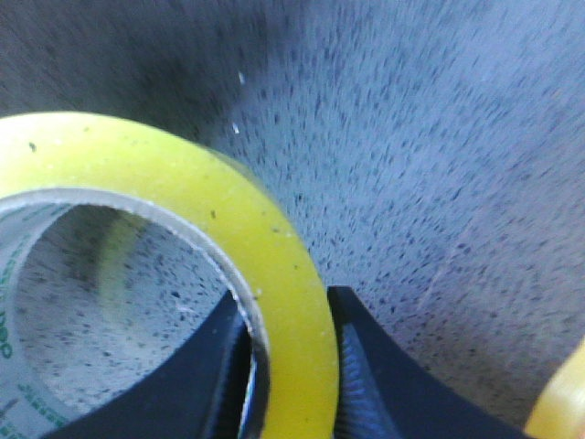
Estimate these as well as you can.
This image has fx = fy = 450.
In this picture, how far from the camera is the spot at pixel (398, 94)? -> around 211 millimetres
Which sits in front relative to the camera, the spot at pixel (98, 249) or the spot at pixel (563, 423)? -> the spot at pixel (563, 423)
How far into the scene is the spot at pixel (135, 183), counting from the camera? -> around 83 millimetres
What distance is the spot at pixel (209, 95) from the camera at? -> around 211 millimetres
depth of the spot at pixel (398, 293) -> around 203 millimetres
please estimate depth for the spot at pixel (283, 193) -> around 207 millimetres
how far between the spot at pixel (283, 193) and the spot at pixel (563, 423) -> around 131 millimetres
